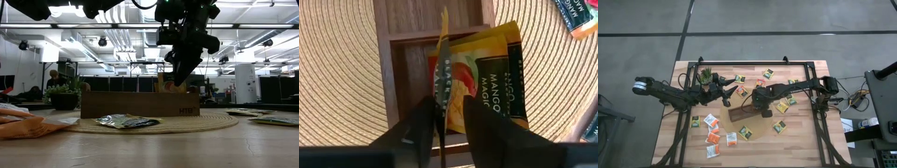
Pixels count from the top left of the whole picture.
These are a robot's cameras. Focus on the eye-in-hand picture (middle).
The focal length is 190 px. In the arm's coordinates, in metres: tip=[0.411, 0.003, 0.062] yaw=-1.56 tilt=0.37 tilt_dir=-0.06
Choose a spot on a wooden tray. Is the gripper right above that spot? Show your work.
Wooden tray: at (383, 38)
Spot straight below the gripper: (451, 105)
Gap right in the picture ≈ -0.043 m
Gap up in the picture ≈ 0.042 m
Picture right, in the arm's axes = (cos(yaw), sin(yaw)) = (cos(-1.56), sin(-1.56)) = (0.011, -1.000)
Picture up, in the arm's axes = (-sin(yaw), cos(yaw)) = (1.000, 0.011)
Move = gap right × picture right + gap up × picture up = -0.043 × (0.011, -1.000) + 0.042 × (1.000, 0.011) = (0.042, 0.043) m
Goal = tip + move = (0.411, 0.003) + (0.042, 0.043) = (0.453, 0.046) m
Distance to move = √(0.042² + 0.043²) = 0.060 m
Lined up (within 0.02 m)? 0.060 ≥ 0.02, so no
